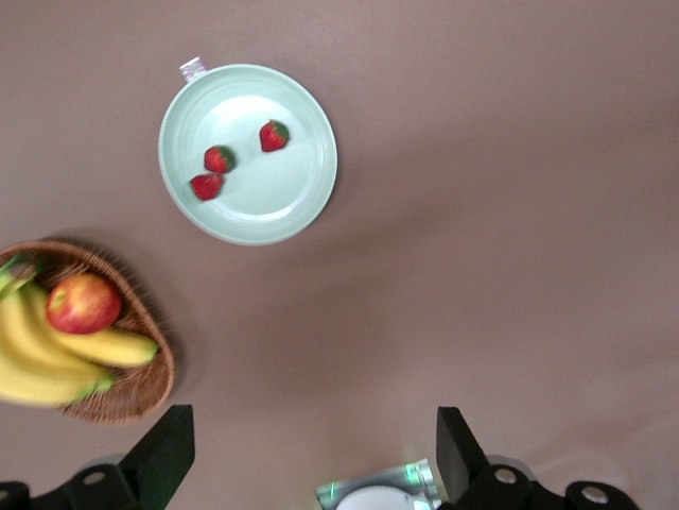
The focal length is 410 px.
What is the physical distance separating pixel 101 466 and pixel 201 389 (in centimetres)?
53.1

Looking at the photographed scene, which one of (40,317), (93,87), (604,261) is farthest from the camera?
(604,261)

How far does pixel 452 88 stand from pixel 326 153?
159 millimetres

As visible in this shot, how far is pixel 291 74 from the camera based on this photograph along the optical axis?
452 mm

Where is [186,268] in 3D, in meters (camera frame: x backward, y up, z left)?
(-0.530, -0.011, 0.202)

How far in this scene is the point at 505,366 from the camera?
598 millimetres

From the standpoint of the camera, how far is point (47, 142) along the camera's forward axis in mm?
469

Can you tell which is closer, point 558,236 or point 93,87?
point 93,87

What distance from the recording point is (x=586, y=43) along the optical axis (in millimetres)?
447

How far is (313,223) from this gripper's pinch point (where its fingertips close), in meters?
0.365

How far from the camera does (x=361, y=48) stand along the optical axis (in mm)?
444

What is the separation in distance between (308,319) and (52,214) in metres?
0.343

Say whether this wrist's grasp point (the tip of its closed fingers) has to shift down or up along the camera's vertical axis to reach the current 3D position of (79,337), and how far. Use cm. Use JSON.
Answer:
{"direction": "down", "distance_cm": 3.3}

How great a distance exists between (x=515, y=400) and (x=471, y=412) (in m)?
0.068

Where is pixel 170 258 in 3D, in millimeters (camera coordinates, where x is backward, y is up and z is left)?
(-524, 1, 221)

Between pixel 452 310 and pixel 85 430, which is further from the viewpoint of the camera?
pixel 85 430

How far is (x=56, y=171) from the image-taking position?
481mm

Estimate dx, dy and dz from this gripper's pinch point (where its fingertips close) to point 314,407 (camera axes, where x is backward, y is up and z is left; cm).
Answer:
(-45.3, -16.0, 3.2)

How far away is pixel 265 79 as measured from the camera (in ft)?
1.438

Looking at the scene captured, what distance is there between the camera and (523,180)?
0.500 metres

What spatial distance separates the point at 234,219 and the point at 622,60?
47.6 centimetres

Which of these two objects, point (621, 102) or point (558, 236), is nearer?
point (621, 102)

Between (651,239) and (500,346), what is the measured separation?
9.46 inches

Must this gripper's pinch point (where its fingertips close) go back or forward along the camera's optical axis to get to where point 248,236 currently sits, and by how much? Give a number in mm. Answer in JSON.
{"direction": "forward", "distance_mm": 334}

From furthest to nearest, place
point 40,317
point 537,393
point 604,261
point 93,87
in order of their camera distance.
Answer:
point 537,393, point 604,261, point 40,317, point 93,87

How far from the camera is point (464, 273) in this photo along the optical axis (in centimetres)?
54.3

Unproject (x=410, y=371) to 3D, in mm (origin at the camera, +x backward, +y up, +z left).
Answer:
(-597, -162, -98)
